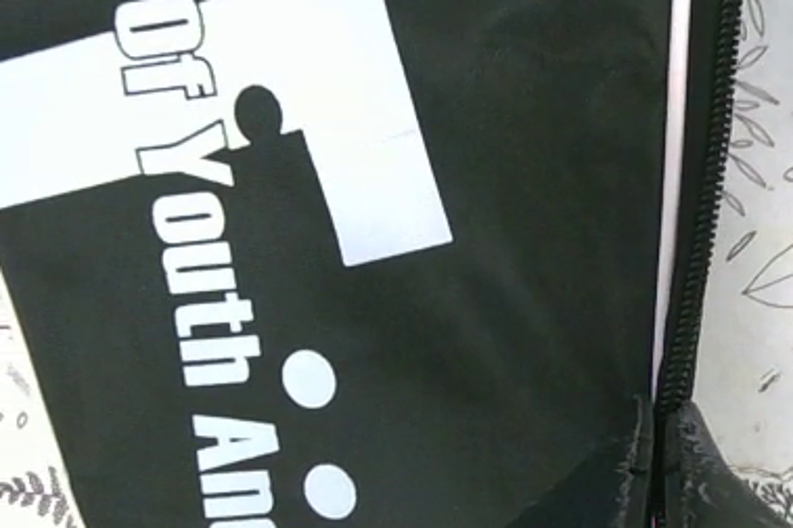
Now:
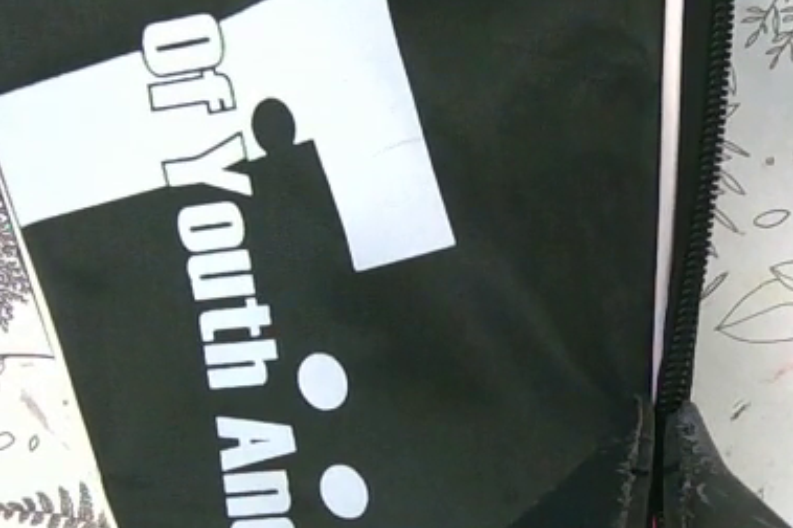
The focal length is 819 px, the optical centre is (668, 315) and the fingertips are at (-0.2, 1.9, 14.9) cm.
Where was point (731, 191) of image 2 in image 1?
[758, 143]
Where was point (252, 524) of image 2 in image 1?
[231, 526]
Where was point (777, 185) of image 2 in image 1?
out of view
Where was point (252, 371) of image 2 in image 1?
[232, 368]
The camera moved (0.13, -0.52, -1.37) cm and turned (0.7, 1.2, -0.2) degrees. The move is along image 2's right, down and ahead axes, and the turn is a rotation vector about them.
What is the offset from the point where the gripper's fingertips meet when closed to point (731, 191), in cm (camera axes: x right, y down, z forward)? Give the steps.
In image 1: (758, 143)
Lens distortion: small
Without the rotation = (758, 143) rotated by (-0.7, -1.2, 0.2) degrees = (741, 154)
Disparity in y = 154 - 191 = -37 px
Pixels from centre = 154 - 315 = -161 px
Depth = (focal length · move down - pixels from centre · move ahead) / disparity = (819 · (-0.52) - (-161) · (-1.37)) / (-37) = (-425.88 - 220.57) / (-37) = -646.45 / (-37) = 17.5 cm
Right of the camera = (x - centre x) · depth / focal length = (731 - 668) · 17.5 / 819 = 1.3 cm
Down from the camera = (y - centre y) · depth / focal length = (191 - 315) · 17.5 / 819 = -2.6 cm
From the fingertips = (right, down, depth) - fingertips = (1.3, -2.6, 17.5) - (-0.2, 1.9, 14.9) = (1.5, -4.5, 2.6) cm
Between the fingers? no
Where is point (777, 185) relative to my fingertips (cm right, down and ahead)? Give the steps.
In image 1: out of view, so can't triangulate
Depth by eye ≈ 17.3 cm
Right of the camera = (x - centre x) · depth / focal length = (777 - 668) · 17.3 / 819 = 2.3 cm
Down from the camera = (y - centre y) · depth / focal length = (185 - 315) · 17.3 / 819 = -2.7 cm
From the fingertips = (right, down, depth) - fingertips = (2.3, -2.7, 17.3) - (-0.2, 1.9, 14.9) = (2.5, -4.6, 2.4) cm
Between the fingers? no
